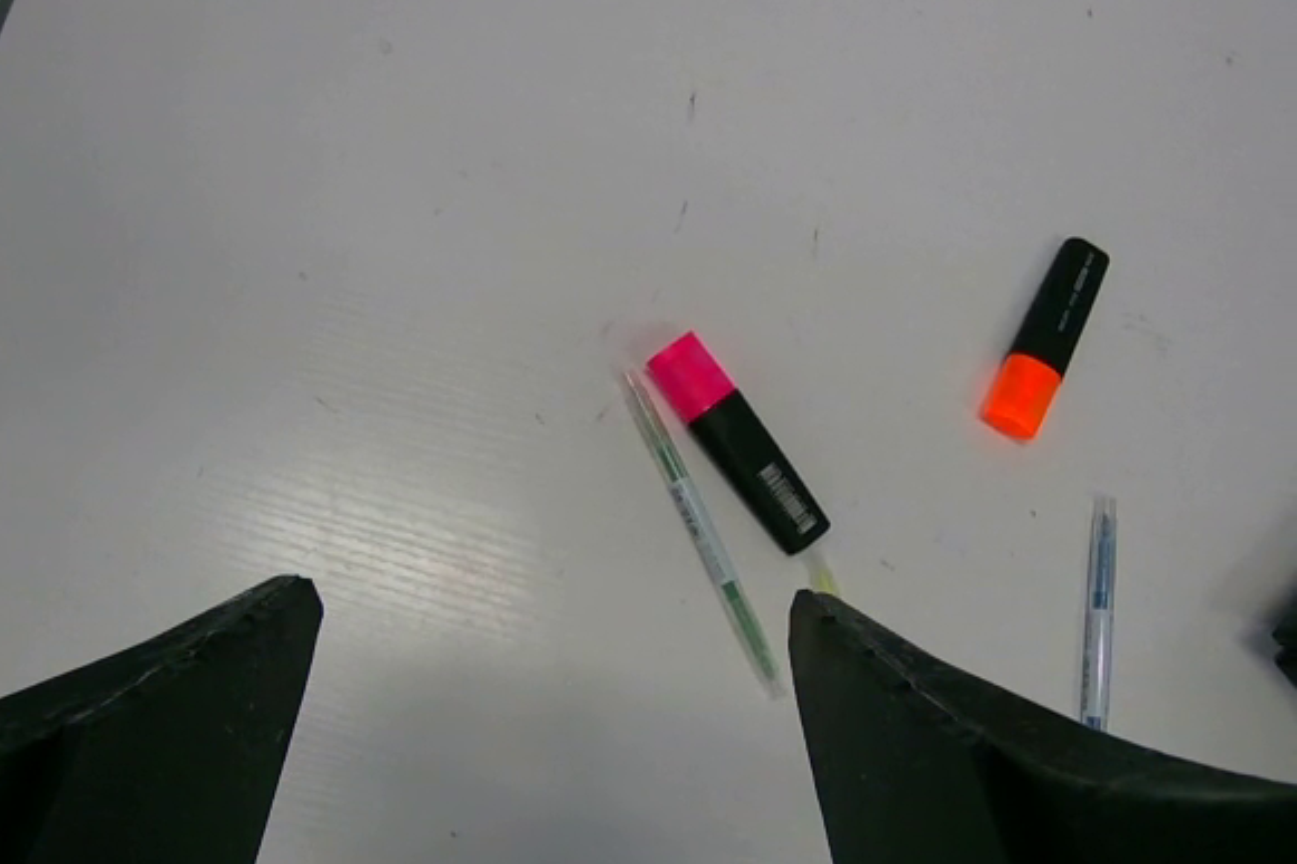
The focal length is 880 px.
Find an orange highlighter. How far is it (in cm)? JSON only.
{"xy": [1045, 369], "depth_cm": 39.6}
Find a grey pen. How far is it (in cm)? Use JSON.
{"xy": [699, 532], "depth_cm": 37.2}
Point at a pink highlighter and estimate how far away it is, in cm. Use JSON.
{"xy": [737, 440], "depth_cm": 36.8}
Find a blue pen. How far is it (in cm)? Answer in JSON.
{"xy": [1094, 610], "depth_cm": 39.7}
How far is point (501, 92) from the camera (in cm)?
39.4
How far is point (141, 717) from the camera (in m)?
0.093
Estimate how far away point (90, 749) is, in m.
0.084
